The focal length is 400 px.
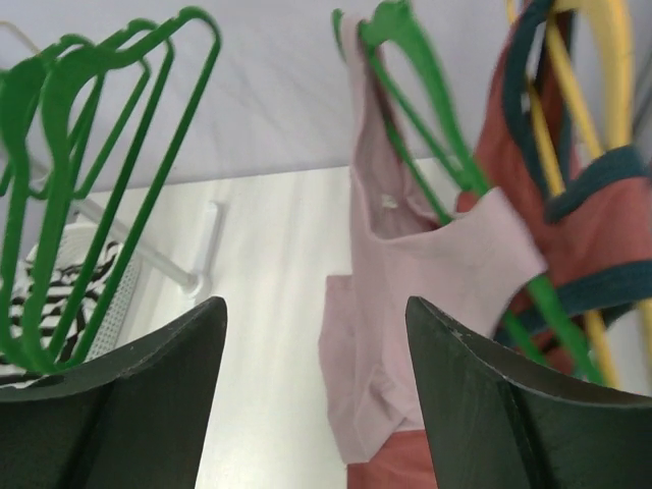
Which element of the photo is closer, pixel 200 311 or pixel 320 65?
pixel 200 311

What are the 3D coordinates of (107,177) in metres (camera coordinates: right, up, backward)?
(-0.517, 0.166, -0.938)

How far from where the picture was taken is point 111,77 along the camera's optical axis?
680 millimetres

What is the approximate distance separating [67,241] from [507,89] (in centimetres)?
86.5

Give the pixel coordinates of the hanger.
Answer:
[446, 114]

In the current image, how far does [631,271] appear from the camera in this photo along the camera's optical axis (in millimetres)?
175

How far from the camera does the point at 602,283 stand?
0.190 metres

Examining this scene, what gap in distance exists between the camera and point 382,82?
0.989 ft

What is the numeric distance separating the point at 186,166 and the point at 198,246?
193mm

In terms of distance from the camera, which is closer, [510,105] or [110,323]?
[510,105]

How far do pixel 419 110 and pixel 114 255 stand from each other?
2.100 ft

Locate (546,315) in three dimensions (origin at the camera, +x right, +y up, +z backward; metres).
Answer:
(0.128, -0.039, -0.229)

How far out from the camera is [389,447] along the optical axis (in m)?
0.509

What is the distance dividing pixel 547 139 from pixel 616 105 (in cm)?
14.4

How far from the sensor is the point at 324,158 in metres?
0.802

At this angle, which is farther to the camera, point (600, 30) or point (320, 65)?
point (320, 65)

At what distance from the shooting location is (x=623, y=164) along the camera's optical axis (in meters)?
0.177

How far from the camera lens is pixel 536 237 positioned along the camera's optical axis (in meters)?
0.282
